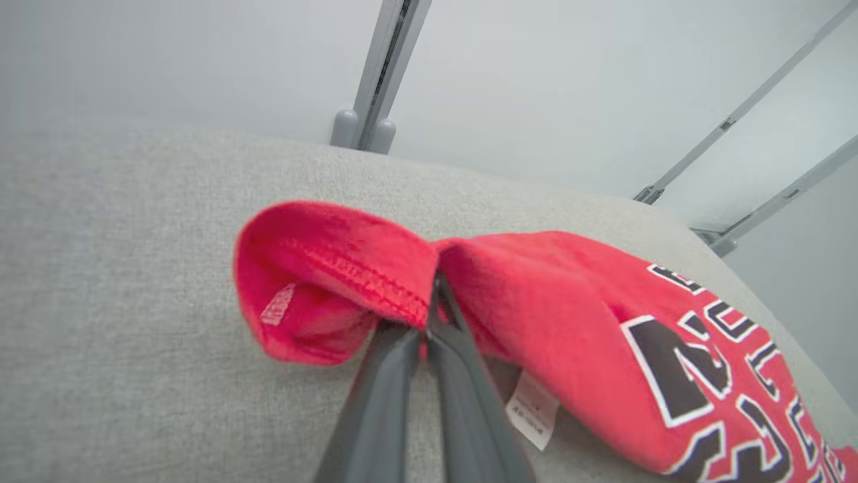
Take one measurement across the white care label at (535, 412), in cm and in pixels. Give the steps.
Physical span ~ 2.6 cm
Edges: (513, 393), (553, 429)
Span in pixels = sqrt((553 - 513)**2 + (429 - 393)**2) = 54 px
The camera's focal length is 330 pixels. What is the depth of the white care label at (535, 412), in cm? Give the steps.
Depth = focal length * physical span / span in pixels = 330 * 2.6 / 54 = 15.9 cm
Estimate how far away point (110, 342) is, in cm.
11.7
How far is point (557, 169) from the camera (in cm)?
88.2
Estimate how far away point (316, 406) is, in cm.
12.9
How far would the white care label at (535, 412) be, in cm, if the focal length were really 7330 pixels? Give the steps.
Depth = focal length * physical span / span in pixels = 7330 * 2.6 / 54 = 352.9 cm
